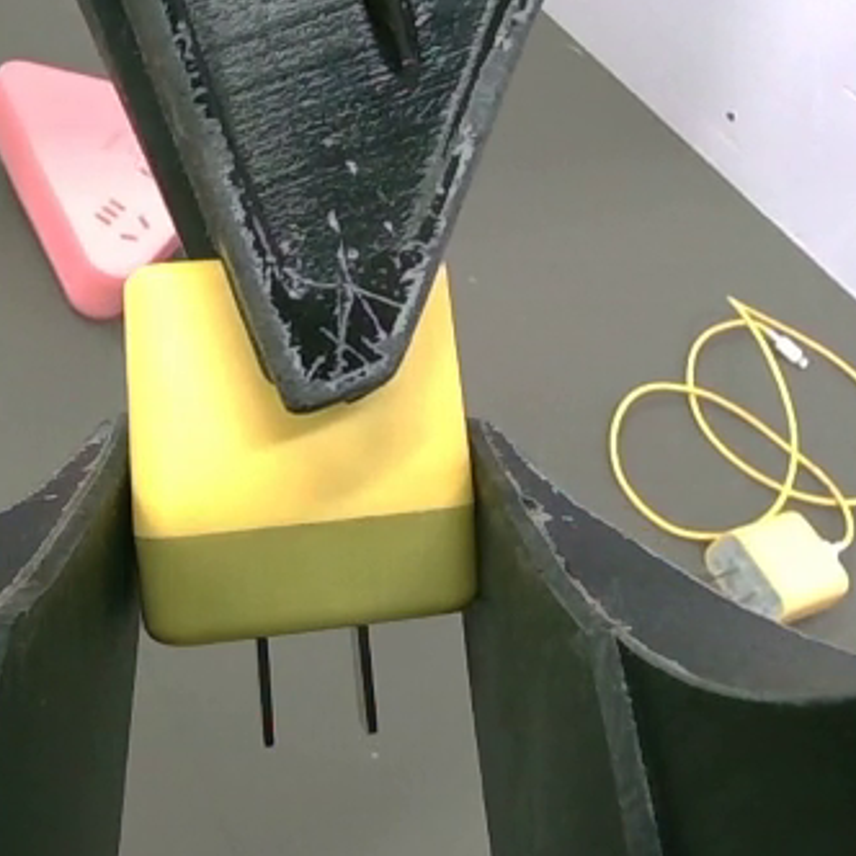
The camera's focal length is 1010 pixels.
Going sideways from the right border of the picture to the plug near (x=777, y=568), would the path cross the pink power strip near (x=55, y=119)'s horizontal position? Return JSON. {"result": "no"}
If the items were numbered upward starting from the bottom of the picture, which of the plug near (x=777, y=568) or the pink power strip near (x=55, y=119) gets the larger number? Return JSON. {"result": "the pink power strip"}
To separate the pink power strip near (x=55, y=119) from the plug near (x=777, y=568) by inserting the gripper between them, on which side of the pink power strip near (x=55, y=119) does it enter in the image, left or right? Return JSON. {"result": "right"}
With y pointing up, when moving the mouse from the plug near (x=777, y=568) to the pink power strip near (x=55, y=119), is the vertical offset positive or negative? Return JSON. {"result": "positive"}
